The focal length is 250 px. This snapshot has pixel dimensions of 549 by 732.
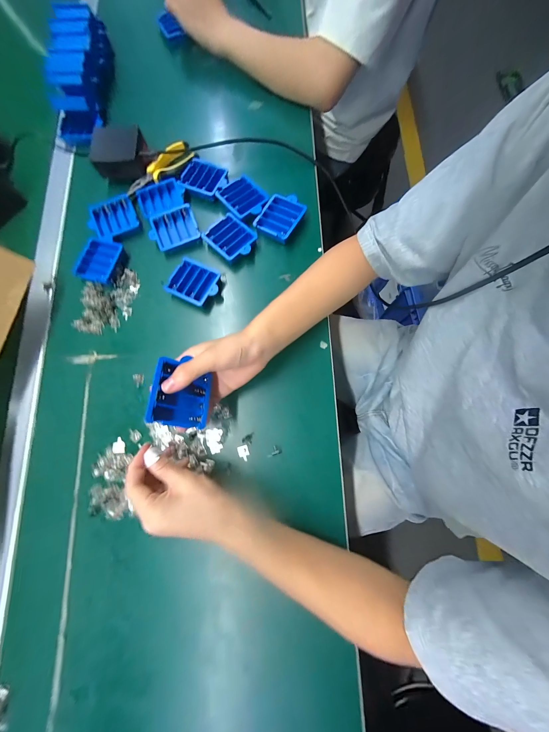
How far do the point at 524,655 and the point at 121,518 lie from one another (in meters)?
0.415

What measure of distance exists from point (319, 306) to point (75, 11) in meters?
0.729

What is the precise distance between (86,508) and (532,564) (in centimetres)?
47.3

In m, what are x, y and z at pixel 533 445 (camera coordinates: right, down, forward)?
(0.204, 0.063, 0.196)

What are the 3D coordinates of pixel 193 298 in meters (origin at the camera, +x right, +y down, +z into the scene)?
(-0.125, -0.104, 0.381)

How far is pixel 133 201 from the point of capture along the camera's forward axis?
1.427ft

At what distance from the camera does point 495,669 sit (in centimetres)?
18.0

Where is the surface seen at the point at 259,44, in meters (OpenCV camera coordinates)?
(-0.027, -0.554, 0.427)

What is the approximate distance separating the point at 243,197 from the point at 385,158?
64.8 cm

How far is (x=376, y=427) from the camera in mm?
472

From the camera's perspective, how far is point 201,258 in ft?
1.351

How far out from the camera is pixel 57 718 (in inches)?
11.70

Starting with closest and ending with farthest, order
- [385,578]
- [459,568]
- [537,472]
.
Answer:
[537,472] < [459,568] < [385,578]

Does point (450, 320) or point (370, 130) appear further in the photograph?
point (370, 130)

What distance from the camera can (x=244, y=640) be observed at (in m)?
0.312

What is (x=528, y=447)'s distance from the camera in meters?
0.197

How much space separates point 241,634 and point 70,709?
216mm

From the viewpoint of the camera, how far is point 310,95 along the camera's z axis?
1.496 feet

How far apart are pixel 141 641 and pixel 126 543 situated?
109 mm

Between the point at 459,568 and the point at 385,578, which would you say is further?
the point at 385,578

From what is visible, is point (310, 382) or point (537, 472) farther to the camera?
point (310, 382)

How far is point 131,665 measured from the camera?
11.75 inches

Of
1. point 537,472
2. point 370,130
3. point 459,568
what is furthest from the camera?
point 370,130
